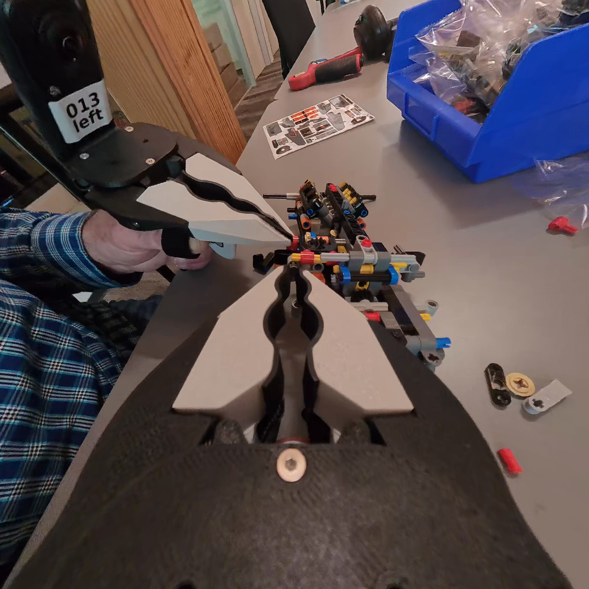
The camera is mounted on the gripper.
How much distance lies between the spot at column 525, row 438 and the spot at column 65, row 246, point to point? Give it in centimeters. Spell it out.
Thirty-six centimetres
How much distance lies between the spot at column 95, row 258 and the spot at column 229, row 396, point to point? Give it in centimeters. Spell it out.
Twenty-four centimetres
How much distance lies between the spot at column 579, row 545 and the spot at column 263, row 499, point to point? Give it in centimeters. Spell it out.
Fifteen centimetres
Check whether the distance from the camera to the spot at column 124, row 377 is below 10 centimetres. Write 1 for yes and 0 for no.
0
